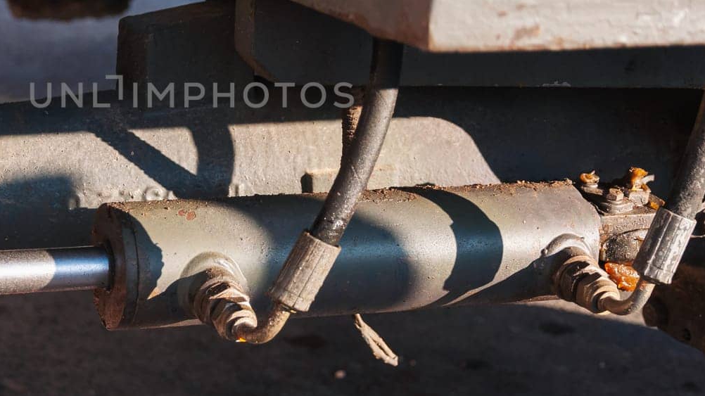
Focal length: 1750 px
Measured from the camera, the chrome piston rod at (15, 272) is 100.6 cm away.
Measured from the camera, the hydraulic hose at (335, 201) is 97.1 cm away.
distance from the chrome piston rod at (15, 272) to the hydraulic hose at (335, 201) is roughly 18.9 cm
